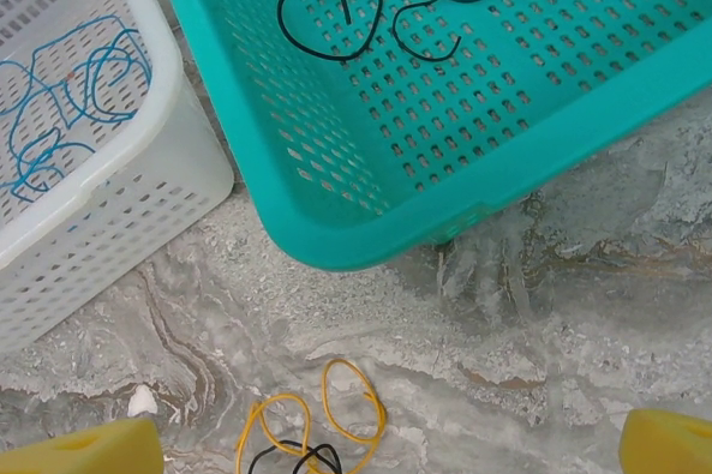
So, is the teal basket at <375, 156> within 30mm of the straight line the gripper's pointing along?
yes
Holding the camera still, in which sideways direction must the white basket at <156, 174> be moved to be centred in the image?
right
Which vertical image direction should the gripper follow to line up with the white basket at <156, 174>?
up
